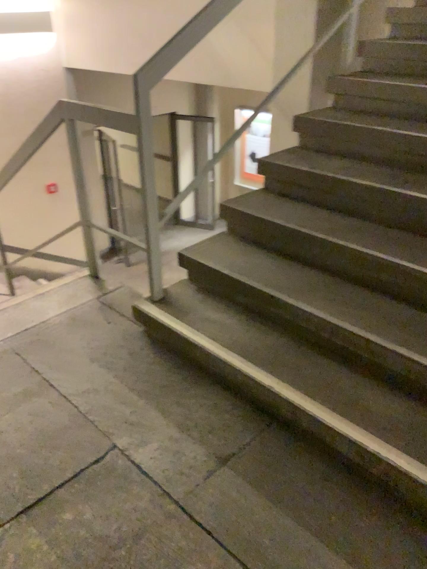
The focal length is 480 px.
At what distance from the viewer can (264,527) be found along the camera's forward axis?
138 cm

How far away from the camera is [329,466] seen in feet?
5.09

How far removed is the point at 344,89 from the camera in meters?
2.62

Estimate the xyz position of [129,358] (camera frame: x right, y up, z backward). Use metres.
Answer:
(-0.36, -0.34, -2.05)

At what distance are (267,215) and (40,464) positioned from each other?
1368 mm

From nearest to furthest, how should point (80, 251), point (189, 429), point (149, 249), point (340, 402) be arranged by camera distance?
point (340, 402) < point (189, 429) < point (149, 249) < point (80, 251)

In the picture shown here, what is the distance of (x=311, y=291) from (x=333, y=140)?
3.03 feet

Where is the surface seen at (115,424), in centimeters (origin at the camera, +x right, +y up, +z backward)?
(-35, -53, -173)

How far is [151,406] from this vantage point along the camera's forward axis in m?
1.80

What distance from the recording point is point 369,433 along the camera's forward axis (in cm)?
148

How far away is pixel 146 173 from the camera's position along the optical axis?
73.5 inches

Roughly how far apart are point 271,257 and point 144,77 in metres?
0.94

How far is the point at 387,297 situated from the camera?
73.3 inches

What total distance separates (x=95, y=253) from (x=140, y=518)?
4.78 ft

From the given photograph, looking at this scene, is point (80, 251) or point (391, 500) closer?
point (391, 500)

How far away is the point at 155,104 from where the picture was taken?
4.01m

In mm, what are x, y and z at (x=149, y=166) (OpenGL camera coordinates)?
(-248, 435, -1855)

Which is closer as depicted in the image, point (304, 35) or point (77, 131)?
point (77, 131)

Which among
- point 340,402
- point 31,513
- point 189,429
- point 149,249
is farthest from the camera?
point 149,249

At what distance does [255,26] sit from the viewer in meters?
4.16

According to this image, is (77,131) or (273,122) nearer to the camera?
(77,131)

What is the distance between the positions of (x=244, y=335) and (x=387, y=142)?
1136 mm

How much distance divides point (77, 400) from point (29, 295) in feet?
2.95
